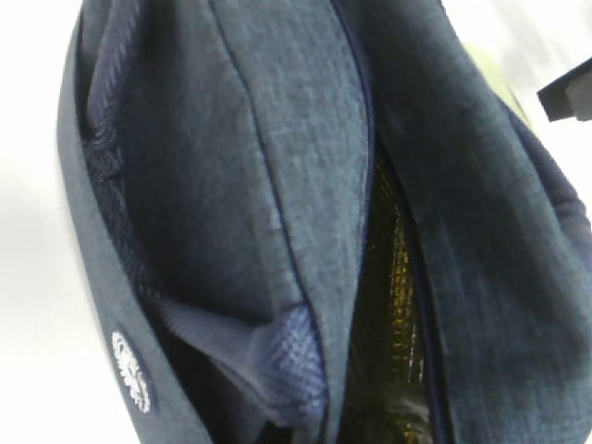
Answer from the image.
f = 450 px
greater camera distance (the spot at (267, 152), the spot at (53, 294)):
the spot at (53, 294)
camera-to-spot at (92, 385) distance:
26.6 cm
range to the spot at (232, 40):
12.3 cm
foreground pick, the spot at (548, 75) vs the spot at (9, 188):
the spot at (9, 188)
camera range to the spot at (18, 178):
28.1 cm
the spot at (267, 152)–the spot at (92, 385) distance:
21.9 cm
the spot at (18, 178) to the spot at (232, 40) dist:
22.1 cm
